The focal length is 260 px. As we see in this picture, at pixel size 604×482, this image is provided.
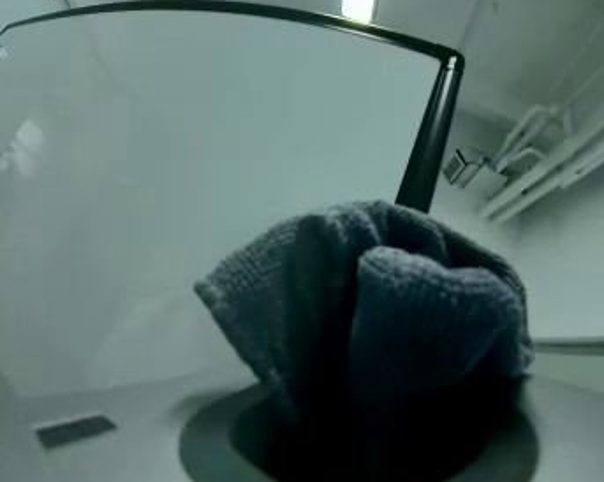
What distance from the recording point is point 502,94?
171.9cm

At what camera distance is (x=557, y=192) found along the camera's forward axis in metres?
1.552

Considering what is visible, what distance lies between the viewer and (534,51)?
1243mm

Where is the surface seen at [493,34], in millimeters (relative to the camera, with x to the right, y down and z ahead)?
(1390, -1585, 1332)

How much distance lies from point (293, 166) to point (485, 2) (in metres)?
2.297

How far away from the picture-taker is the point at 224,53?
0.668 ft

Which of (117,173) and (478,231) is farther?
(478,231)

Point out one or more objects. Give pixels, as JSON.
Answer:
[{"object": "cloth", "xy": [379, 314]}]

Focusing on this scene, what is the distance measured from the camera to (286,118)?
170 mm

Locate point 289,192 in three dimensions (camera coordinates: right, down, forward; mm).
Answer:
(-7, -28, 152)

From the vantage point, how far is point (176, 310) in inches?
5.54

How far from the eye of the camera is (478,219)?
6.964 ft

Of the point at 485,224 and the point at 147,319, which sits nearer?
the point at 147,319

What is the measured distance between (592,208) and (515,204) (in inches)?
25.66

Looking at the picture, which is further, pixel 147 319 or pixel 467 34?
pixel 467 34

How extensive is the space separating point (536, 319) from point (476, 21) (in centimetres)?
232.3

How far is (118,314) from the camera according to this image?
5.72 inches

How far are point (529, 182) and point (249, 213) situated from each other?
211.2 centimetres
